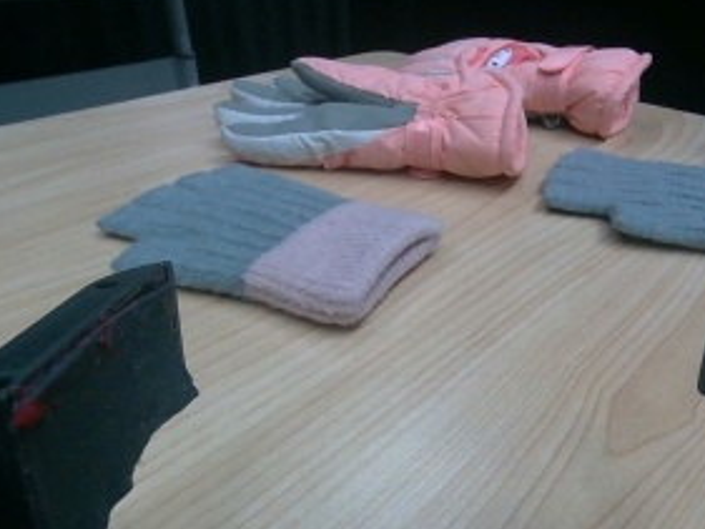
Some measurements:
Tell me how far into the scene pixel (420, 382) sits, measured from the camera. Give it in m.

0.184 m

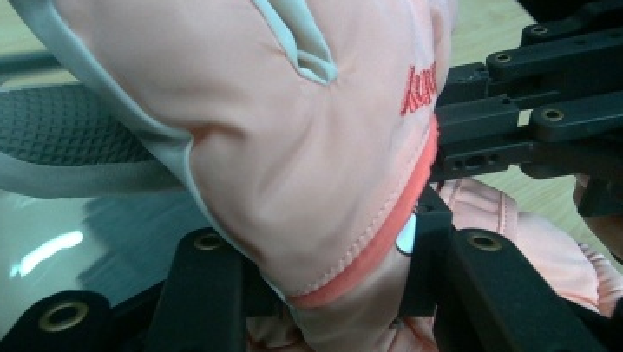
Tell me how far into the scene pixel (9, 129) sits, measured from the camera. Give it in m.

0.078 m

